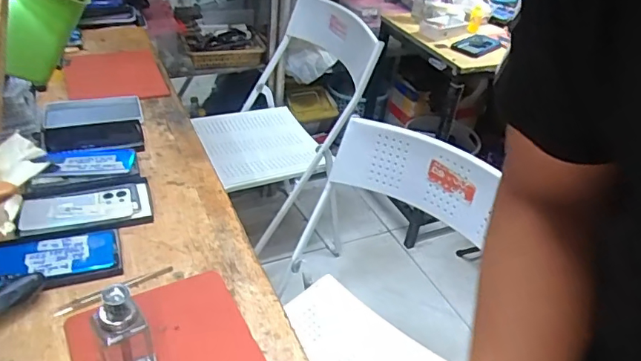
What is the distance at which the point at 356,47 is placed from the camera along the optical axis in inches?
50.38

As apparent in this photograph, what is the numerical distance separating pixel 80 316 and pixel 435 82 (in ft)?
4.88

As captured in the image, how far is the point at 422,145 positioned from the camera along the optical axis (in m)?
0.88

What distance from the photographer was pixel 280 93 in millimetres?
1643

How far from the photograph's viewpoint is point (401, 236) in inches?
70.67

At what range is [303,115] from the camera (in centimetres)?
174.5

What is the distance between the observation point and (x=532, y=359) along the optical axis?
34.0 cm

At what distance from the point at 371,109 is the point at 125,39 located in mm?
933

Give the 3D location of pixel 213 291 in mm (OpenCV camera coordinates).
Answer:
(-144, 149, 671)

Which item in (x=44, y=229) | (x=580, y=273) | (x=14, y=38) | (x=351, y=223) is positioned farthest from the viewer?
(x=351, y=223)

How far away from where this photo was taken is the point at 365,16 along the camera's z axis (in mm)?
1583

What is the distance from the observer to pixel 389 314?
1.55 meters

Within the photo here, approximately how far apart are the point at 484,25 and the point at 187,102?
102.0 centimetres

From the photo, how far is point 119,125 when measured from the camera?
90.2 centimetres

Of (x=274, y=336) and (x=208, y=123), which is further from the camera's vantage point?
(x=208, y=123)

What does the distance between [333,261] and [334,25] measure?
0.76 m

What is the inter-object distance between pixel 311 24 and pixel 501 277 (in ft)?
4.02

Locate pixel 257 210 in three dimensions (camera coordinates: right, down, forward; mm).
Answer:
(-226, 107, 1774)

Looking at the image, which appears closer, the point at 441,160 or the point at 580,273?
the point at 580,273

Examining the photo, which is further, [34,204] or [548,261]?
[34,204]

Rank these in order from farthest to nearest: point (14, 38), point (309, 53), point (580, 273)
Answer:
point (309, 53) → point (14, 38) → point (580, 273)

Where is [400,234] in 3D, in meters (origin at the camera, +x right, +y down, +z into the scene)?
(0.291, 0.194, 1.802)

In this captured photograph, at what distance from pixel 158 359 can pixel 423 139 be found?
548 mm
